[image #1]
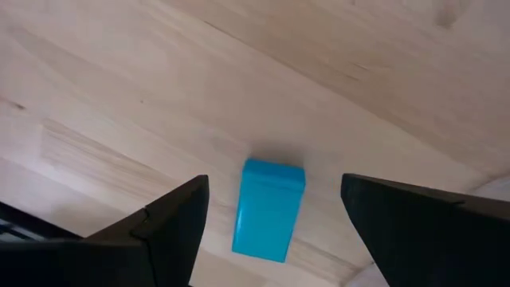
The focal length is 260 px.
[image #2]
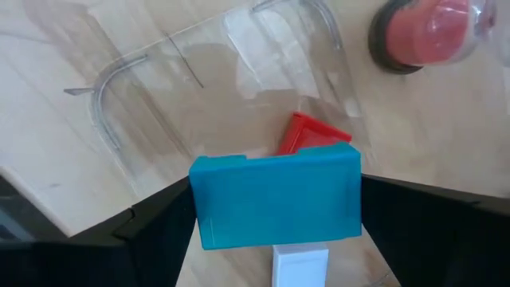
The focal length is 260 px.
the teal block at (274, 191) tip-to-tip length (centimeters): 6.1
